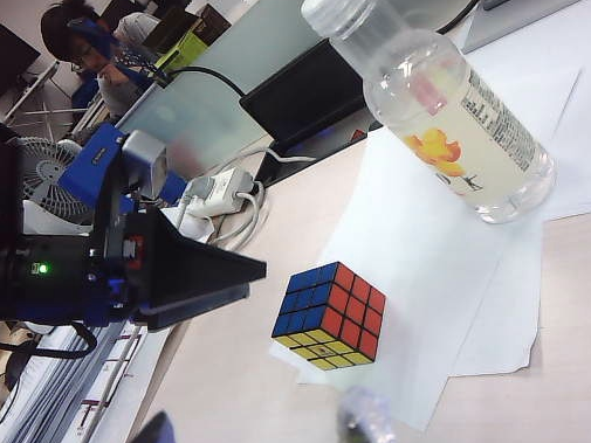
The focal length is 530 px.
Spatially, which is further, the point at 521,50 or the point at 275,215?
the point at 275,215

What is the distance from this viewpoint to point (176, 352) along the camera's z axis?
26.32 inches

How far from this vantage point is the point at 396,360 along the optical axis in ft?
1.253

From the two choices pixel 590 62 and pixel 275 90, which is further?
pixel 275 90

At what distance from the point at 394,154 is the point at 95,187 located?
0.595m

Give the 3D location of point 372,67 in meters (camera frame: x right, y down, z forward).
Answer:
(0.046, -0.092, 0.316)

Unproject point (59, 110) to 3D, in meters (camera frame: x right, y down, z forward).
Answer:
(-1.853, -0.873, 4.210)

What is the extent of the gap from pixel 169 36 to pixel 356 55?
0.898 m

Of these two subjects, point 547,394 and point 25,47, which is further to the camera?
point 25,47

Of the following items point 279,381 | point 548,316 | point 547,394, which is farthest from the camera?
point 279,381

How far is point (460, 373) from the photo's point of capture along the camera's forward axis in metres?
0.334

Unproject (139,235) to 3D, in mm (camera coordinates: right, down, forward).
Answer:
(-89, 8, 307)

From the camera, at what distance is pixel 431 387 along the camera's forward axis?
1.132 feet

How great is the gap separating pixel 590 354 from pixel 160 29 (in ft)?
3.425

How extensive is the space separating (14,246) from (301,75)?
1.522 feet

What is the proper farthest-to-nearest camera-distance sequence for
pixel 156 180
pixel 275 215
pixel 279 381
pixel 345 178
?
pixel 275 215 → pixel 345 178 → pixel 279 381 → pixel 156 180

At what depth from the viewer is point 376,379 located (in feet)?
1.264

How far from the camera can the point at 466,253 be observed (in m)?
0.388

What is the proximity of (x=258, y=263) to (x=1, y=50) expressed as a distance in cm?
466.7

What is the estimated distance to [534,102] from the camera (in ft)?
1.397

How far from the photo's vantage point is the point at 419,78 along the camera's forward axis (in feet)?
1.018

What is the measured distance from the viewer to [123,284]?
1.138 ft

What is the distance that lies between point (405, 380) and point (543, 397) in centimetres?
9.9
